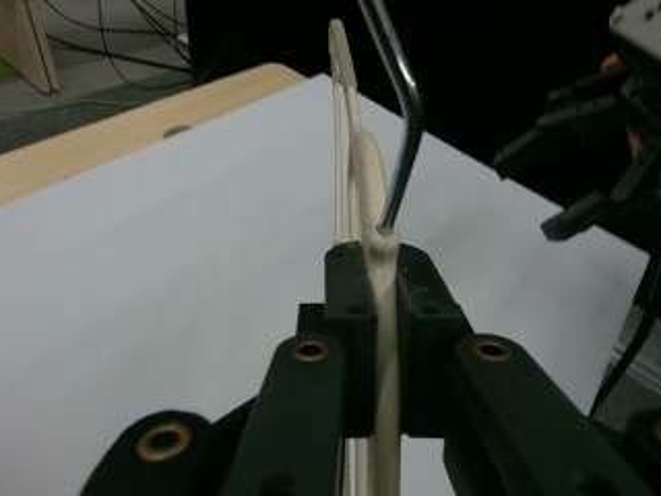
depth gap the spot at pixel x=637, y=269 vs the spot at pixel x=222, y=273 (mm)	93
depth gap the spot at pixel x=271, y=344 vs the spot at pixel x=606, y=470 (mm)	314
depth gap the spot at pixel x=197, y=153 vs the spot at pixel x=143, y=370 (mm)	175
